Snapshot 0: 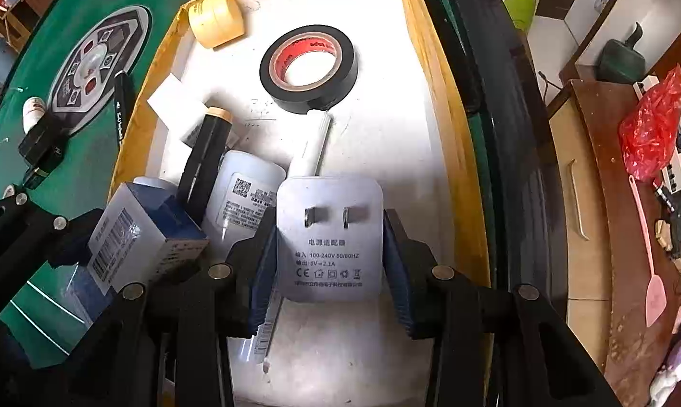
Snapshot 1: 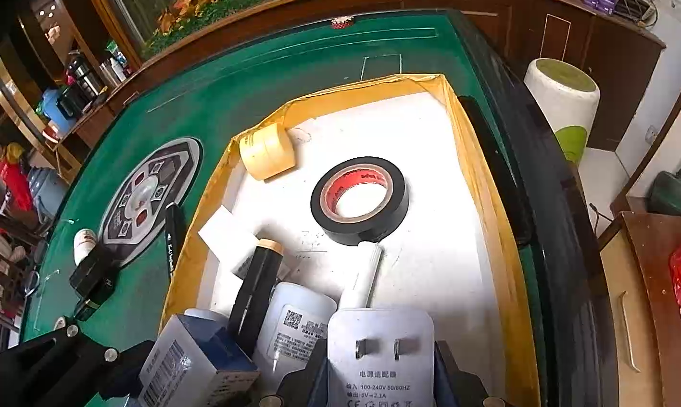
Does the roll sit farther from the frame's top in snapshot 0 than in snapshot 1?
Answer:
no
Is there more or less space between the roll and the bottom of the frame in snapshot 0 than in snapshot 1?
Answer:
more
